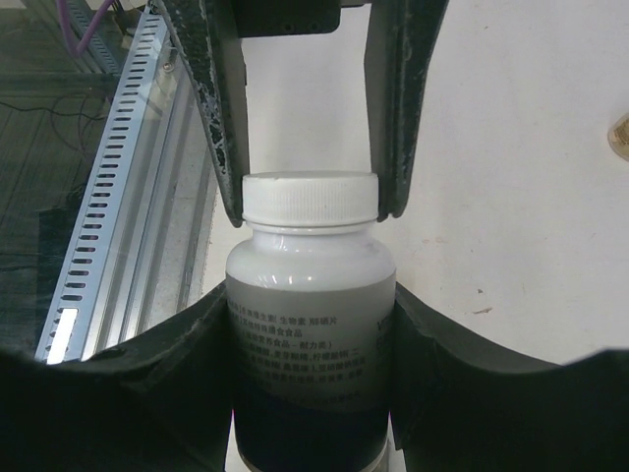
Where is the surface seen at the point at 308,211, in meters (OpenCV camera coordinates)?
(-0.002, -0.007, 0.094)

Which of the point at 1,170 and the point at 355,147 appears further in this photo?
the point at 1,170

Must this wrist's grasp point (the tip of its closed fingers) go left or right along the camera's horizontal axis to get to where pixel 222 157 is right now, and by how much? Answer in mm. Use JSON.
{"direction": "left", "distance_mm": 24}

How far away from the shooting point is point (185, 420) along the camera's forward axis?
80 mm

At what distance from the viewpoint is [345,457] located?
104 millimetres

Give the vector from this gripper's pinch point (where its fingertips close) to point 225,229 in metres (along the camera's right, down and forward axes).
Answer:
(-0.079, -0.026, 0.189)

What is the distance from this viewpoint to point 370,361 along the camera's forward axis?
102mm

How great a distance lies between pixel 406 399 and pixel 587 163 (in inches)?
14.21

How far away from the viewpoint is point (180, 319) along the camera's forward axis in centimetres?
9.9

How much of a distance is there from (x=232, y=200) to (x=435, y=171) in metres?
0.286

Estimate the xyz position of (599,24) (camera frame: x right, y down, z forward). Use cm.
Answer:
(31.4, -23.8, 42.1)

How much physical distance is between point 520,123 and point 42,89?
143.1 cm

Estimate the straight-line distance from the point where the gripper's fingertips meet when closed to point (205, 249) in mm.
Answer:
207

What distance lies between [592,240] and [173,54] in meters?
0.457

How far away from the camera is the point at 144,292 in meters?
0.321

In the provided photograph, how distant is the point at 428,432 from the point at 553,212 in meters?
0.323

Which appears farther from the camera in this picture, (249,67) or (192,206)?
(249,67)

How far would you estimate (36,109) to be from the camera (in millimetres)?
1193

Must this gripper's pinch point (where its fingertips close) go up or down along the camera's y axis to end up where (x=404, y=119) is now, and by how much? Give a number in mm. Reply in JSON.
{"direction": "up", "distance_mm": 50}

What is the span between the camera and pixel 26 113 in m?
1.186

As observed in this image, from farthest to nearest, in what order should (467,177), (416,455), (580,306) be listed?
(467,177) > (580,306) > (416,455)

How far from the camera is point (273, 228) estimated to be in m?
0.097

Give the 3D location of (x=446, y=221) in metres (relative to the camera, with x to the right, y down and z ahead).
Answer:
(0.115, -0.015, 0.337)

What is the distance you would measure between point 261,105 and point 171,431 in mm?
360

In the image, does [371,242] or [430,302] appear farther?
[430,302]

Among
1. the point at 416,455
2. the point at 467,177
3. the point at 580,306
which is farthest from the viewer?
the point at 467,177

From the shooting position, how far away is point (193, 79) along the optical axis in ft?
0.320
